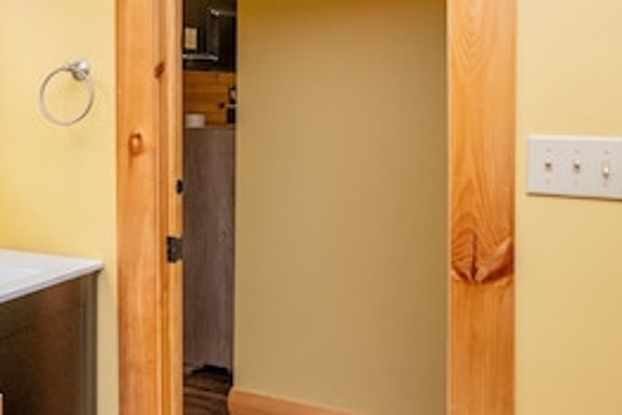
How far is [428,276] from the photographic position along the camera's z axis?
258 centimetres

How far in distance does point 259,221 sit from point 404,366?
2.60 ft

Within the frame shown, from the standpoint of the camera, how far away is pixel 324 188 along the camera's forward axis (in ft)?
8.82

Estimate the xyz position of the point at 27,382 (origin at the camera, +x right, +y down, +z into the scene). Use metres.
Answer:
(-0.65, 0.40, 1.43)

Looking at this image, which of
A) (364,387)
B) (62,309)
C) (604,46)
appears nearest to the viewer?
(604,46)

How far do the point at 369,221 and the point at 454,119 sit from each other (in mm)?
1296

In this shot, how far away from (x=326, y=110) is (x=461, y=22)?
4.37 feet

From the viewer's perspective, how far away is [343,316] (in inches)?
107

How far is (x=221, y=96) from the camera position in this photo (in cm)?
384

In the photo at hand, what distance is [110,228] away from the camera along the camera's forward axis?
65.5 inches

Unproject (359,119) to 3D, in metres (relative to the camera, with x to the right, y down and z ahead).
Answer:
(0.16, -0.34, 2.61)

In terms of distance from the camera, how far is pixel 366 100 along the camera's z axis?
2595mm

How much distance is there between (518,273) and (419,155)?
122cm

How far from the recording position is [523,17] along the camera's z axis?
4.33 feet

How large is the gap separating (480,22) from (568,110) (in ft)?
0.74

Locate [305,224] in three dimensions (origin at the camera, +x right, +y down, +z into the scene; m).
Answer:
(-0.05, 0.06, 2.73)

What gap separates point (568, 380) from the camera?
136cm

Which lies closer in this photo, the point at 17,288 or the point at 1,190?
the point at 17,288

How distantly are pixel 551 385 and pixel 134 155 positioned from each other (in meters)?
1.02

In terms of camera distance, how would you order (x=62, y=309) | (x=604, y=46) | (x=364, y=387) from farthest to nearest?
(x=364, y=387), (x=62, y=309), (x=604, y=46)

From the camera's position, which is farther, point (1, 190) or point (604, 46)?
point (1, 190)

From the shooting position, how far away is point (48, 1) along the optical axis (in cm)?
167
